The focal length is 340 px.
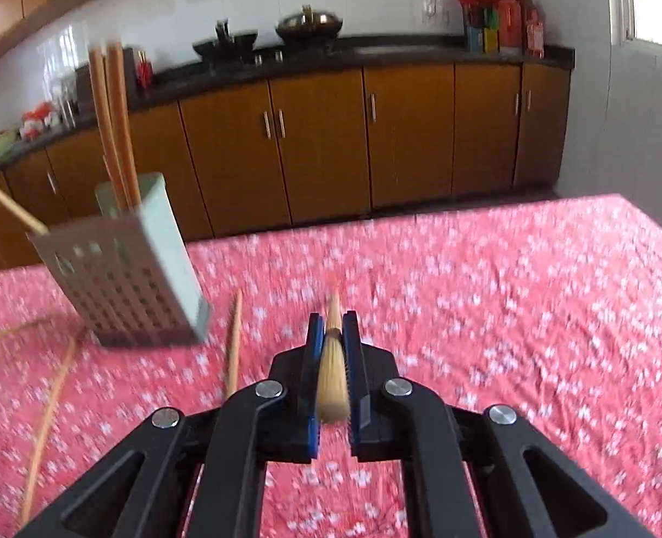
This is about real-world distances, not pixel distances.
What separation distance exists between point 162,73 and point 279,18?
2.252 ft

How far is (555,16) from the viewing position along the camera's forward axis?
3.557 feet

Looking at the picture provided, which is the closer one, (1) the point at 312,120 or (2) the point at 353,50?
(1) the point at 312,120

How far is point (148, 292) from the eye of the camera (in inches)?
9.38

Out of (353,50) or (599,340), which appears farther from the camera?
(353,50)

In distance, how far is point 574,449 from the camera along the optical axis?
16.1cm

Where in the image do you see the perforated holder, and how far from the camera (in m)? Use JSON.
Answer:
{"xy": [133, 277], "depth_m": 0.227}

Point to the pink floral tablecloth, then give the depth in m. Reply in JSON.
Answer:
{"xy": [525, 321], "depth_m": 0.263}

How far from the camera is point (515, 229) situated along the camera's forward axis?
37.4 cm

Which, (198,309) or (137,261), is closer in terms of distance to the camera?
(137,261)

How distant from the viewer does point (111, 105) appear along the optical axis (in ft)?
0.420

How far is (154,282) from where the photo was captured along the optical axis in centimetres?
23.2

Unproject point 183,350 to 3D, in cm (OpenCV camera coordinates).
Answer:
(-13.2, 7.5, 27.5)

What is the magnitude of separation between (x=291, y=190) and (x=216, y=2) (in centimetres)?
110.7

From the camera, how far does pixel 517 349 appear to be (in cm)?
24.0

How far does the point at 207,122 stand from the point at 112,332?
1128mm

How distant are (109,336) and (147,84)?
1.682 m

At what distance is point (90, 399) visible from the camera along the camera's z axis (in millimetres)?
228

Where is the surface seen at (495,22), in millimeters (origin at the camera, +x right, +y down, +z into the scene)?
(882, -1285, 1264)
